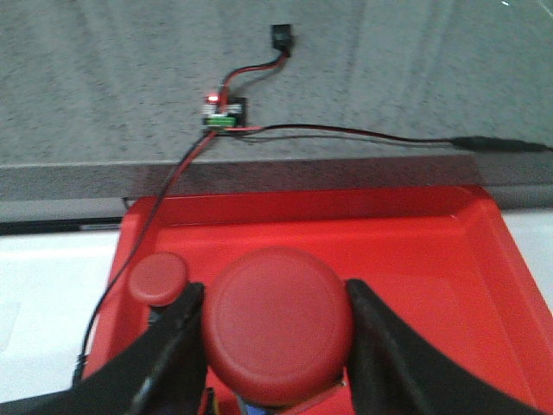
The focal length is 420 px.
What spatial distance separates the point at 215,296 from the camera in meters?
0.098

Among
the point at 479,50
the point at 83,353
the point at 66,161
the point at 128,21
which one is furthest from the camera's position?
the point at 128,21

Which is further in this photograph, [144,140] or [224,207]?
[224,207]

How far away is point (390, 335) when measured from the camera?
0.084 meters

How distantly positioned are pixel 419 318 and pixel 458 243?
89 millimetres

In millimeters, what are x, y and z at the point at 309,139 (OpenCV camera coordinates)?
(29, -47, 345)

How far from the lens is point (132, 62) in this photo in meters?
0.420

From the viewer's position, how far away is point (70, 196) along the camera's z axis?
353 mm

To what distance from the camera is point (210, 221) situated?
39.6 cm

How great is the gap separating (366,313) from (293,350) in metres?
0.018

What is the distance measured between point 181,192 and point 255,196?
0.210 ft

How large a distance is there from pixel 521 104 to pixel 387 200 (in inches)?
5.68

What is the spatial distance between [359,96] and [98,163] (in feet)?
0.753

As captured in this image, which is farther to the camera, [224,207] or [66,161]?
[224,207]

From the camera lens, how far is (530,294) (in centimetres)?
32.1

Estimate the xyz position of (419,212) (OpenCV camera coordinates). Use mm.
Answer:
(137, 14, 402)

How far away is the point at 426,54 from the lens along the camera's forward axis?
43.9 centimetres

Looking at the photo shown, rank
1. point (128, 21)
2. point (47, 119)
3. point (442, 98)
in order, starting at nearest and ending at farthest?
point (47, 119), point (442, 98), point (128, 21)

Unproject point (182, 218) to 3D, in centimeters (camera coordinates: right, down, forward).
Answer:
(-8.3, 1.9, 39.1)

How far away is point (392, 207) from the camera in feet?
1.300

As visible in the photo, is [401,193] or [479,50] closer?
[401,193]

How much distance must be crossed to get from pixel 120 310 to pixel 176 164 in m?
0.117

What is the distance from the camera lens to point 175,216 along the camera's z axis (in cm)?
38.7
